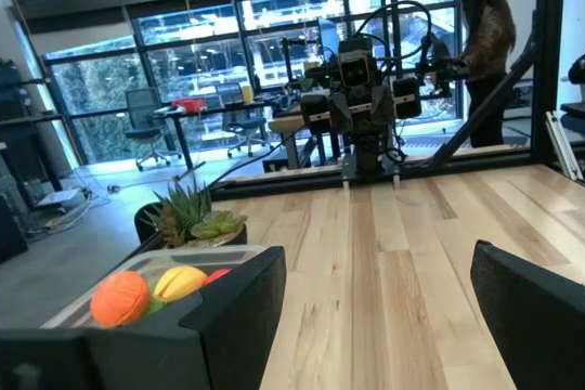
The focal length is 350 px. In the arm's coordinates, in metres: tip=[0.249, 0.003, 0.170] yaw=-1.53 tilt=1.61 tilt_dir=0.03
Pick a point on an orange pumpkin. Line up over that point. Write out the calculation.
Orange pumpkin: at (119, 302)
Where the gripper would land: below the picture
Gap right in the picture: about -0.233 m
Gap up in the picture: about 0.181 m
Picture right, in the arm's axes = (cos(yaw), sin(yaw)) = (cos(-1.53), sin(-1.53)) = (0.041, -0.999)
Picture up, in the arm's axes = (-sin(yaw), cos(yaw)) = (0.999, 0.041)
Move = gap right * picture right + gap up * picture up = -0.233 * (0.041, -0.999) + 0.181 * (0.999, 0.041) = (0.171, 0.240) m
New position = tip + move = (0.249, 0.003) + (0.171, 0.240) = (0.420, 0.243) m
Distance to move = sqrt(0.171^2 + 0.240^2) = 0.295 m
Lined up already (within 0.02 m)? 0.295 >= 0.02, so no
